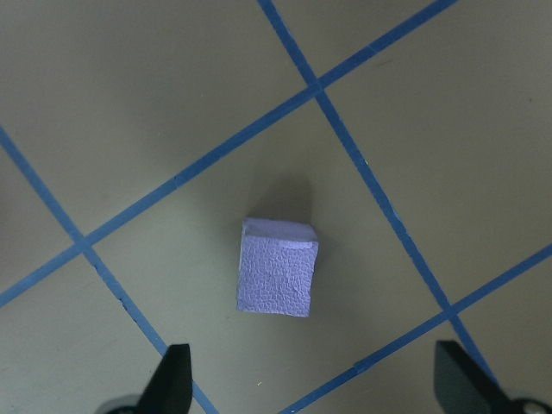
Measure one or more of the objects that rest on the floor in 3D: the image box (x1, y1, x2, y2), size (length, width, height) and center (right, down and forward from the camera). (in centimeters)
- purple cube: [237, 218, 318, 317]; [6.1, 5.5, 6.6]; [0.0, 4.4, 32.2] cm

